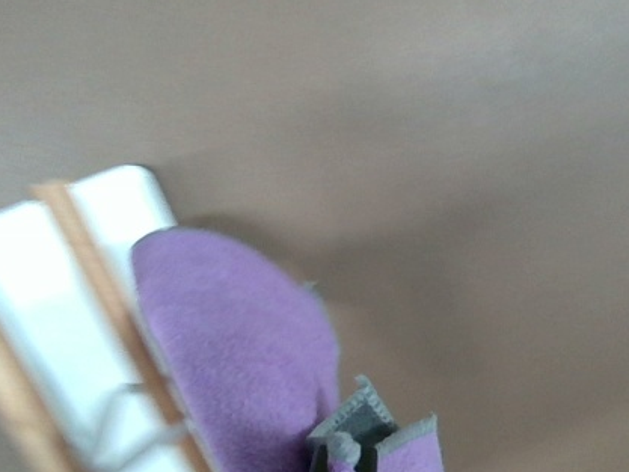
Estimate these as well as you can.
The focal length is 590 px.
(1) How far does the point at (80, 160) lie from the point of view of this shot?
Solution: approximately 33.7 cm
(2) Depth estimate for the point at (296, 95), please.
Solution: approximately 35.2 cm
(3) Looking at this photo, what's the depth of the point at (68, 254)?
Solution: approximately 24.4 cm
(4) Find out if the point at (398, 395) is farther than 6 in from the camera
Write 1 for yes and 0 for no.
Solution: 1
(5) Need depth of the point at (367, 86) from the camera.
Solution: approximately 35.8 cm
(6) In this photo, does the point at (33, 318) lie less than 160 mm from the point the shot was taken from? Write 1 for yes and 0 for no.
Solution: 0
